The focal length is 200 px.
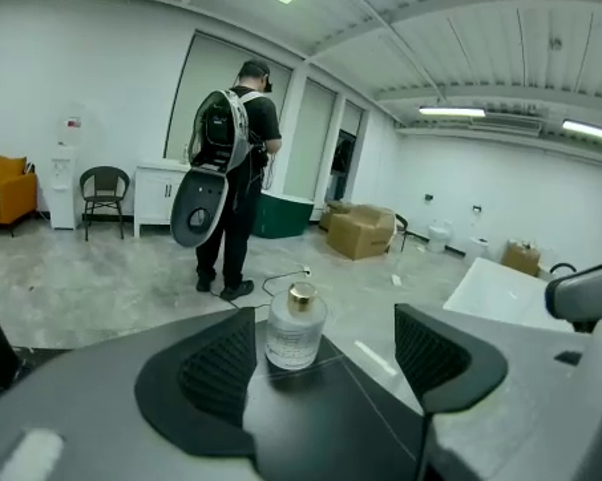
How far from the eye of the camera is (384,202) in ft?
16.14

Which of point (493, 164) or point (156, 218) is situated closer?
point (156, 218)

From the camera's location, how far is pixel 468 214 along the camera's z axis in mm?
3391

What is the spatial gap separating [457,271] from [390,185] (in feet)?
9.51

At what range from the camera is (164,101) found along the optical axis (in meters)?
1.91

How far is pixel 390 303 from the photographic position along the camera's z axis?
5.705ft

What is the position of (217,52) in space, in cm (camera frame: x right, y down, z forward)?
(-122.8, -244.1, 195.4)

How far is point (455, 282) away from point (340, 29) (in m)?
3.78

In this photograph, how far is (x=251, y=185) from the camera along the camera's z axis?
3.879ft

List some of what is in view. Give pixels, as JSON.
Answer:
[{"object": "bottle", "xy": [293, 331]}]

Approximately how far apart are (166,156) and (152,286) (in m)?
1.75

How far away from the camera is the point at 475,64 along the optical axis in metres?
1.40

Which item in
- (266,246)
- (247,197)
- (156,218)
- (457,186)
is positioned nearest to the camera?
(247,197)

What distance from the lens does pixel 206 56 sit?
6.289ft

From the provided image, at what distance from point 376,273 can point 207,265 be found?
1.83 m

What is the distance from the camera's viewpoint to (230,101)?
87.6 centimetres

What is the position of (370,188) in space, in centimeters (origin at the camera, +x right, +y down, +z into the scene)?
(160.9, -121.9, 440.6)

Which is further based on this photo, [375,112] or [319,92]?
[375,112]
